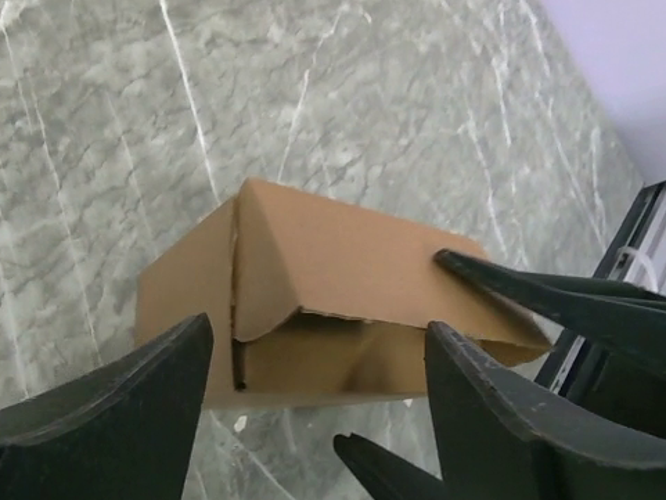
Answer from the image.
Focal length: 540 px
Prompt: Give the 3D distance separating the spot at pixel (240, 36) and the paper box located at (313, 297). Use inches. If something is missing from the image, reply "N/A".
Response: 8.9

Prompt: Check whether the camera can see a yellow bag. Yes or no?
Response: no

